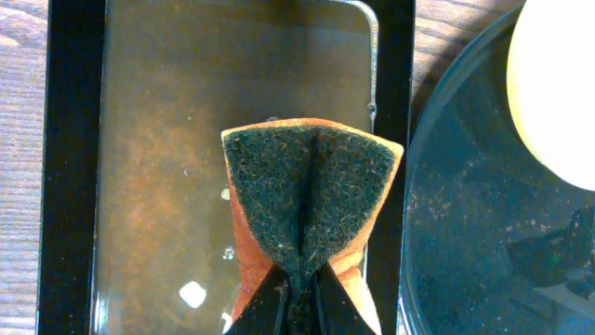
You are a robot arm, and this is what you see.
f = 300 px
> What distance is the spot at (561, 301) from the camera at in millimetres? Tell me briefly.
Relative to the camera, the spot at (561, 301) sits at a depth of 238 mm.
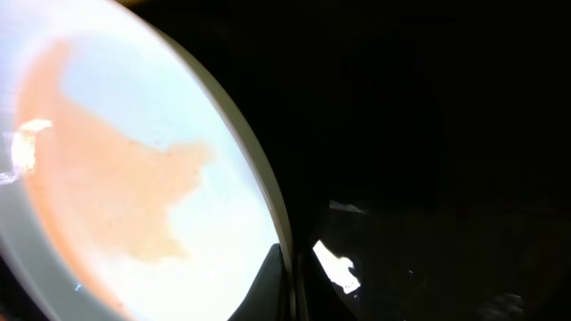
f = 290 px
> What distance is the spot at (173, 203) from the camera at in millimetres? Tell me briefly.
Relative to the camera, the spot at (173, 203) sits at a depth of 134 mm.
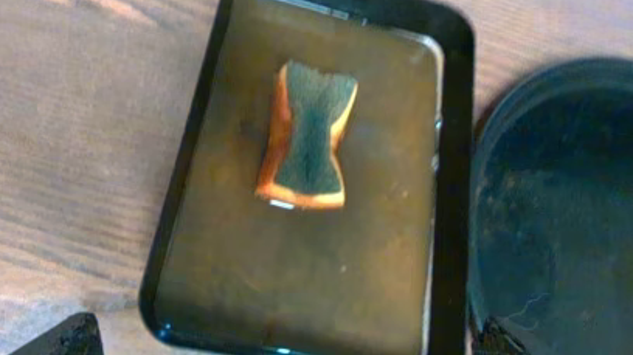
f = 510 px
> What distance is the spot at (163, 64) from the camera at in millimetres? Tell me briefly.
Relative to the camera, the spot at (163, 64) sits at a depth of 343 mm.
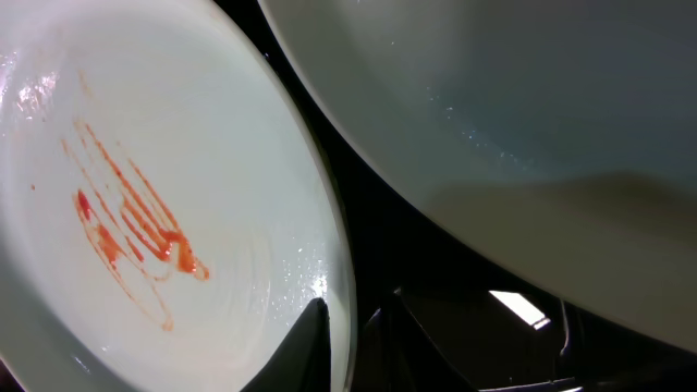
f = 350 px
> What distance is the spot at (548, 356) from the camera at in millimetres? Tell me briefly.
Relative to the camera, the spot at (548, 356) sits at a depth of 93 mm.
